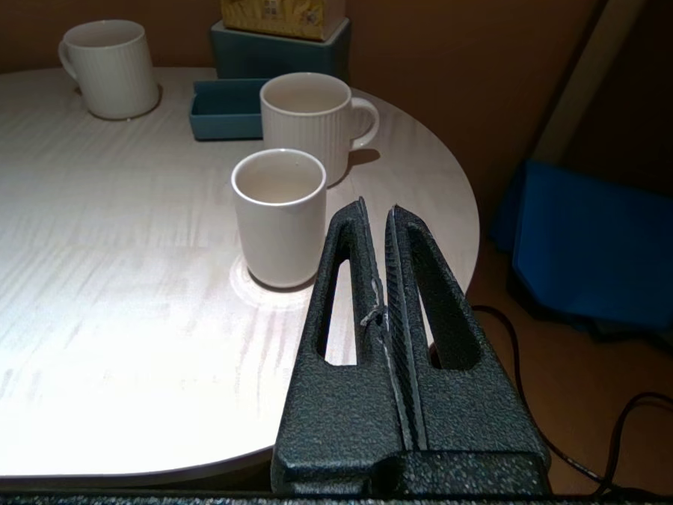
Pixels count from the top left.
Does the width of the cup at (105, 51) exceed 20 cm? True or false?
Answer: false
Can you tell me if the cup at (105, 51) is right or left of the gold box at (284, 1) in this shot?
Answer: left
